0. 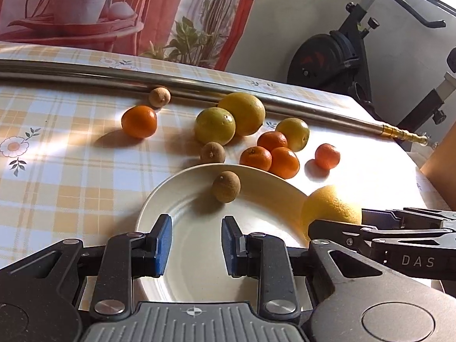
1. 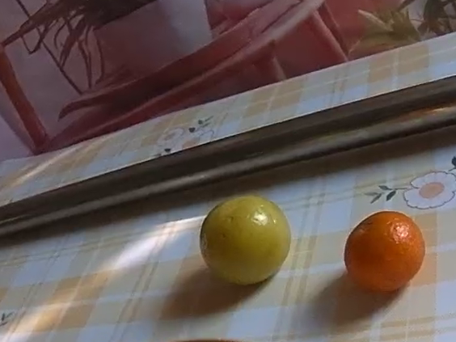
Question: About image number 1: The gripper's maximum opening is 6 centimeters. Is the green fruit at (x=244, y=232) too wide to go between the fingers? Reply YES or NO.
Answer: NO

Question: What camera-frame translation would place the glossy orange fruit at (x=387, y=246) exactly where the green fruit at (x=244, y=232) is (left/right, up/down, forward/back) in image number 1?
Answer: left 5.8 centimeters, up 0.6 centimeters, forward 4.7 centimeters

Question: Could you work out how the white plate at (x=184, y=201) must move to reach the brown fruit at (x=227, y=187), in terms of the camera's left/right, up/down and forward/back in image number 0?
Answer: right 3.7 centimeters, up 1.1 centimeters, forward 0.7 centimeters

